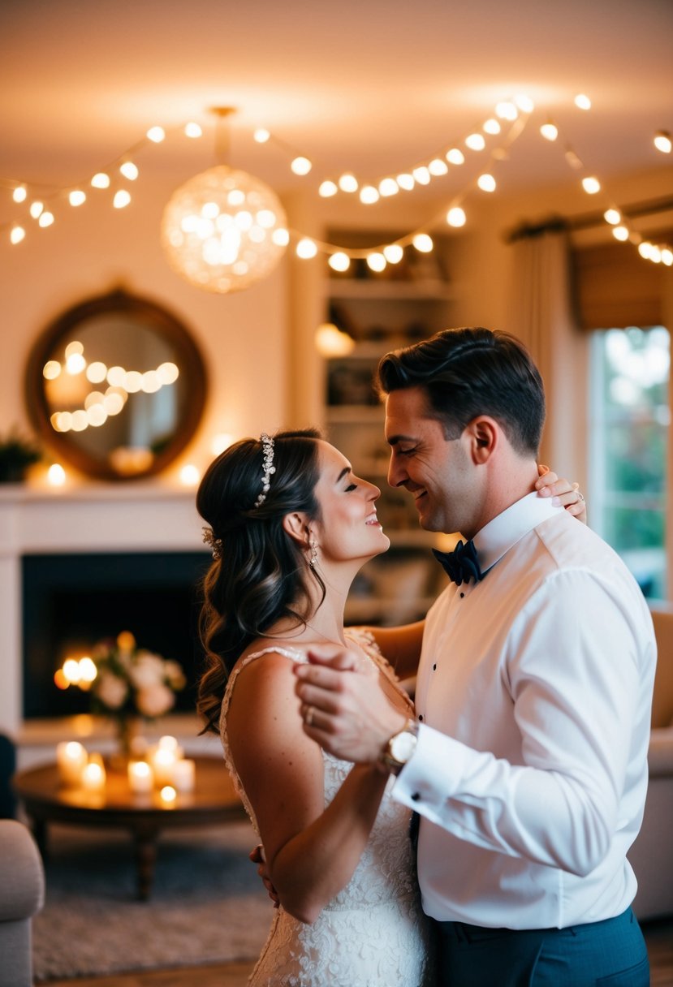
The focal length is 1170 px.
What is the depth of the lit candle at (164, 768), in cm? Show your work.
Opposite edges: (159, 748), (159, 788)
Physical span ≈ 15.4 cm
Apparent span = 788 - 748 = 40 px
Distance = focal length · physical span / apparent span = 1170 · 15.4 / 40 = 450.4 cm
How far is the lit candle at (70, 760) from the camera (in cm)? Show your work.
Opposite edges: (72, 741), (72, 786)
Physical span ≈ 17.5 cm
Apparent span = 786 - 741 = 45 px
Distance = focal length · physical span / apparent span = 1170 · 17.5 / 45 = 455.0 cm
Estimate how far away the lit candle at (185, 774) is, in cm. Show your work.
Opposite edges: (184, 758), (184, 793)
Physical span ≈ 13.3 cm
Apparent span = 793 - 758 = 35 px
Distance = focal length · physical span / apparent span = 1170 · 13.3 / 35 = 444.6 cm
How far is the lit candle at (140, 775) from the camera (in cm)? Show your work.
Opposite edges: (140, 760), (140, 793)
Physical span ≈ 12.6 cm
Apparent span = 793 - 760 = 33 px
Distance = focal length · physical span / apparent span = 1170 · 12.6 / 33 = 446.7 cm
